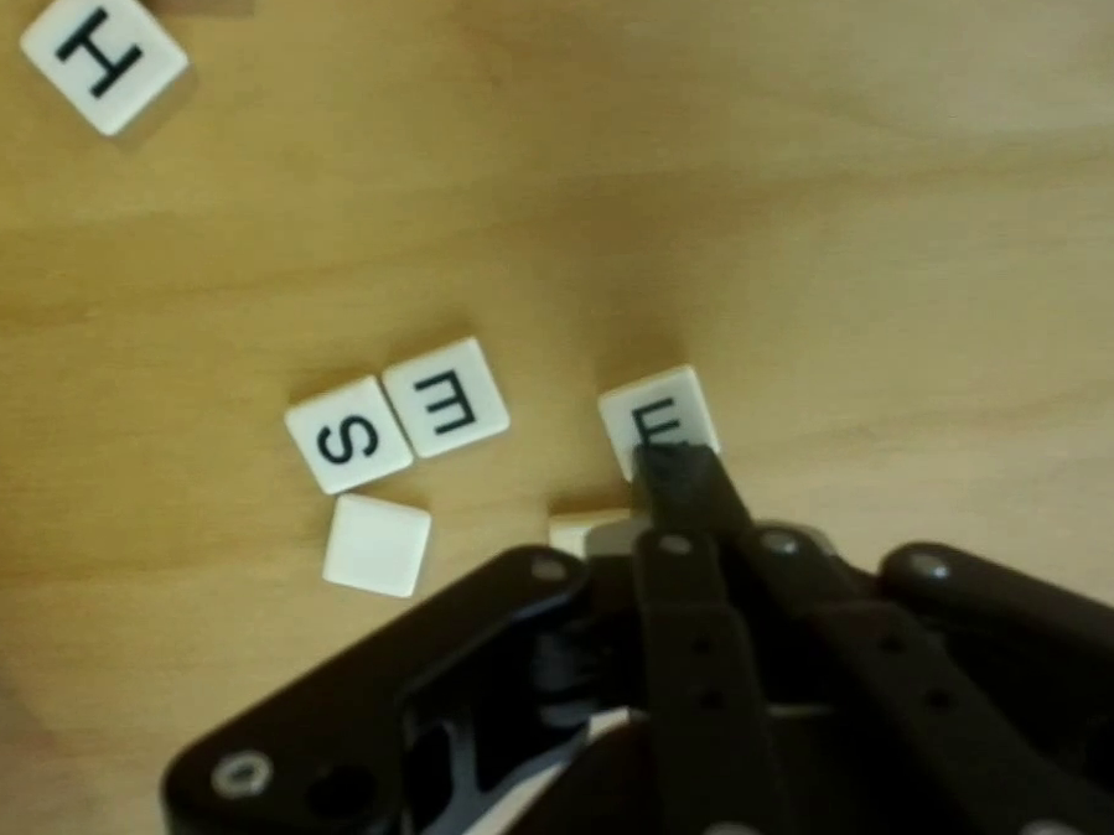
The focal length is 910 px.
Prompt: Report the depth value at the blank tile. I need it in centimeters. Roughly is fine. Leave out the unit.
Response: 18

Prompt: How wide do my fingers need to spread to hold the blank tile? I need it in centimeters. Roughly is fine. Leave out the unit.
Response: 2

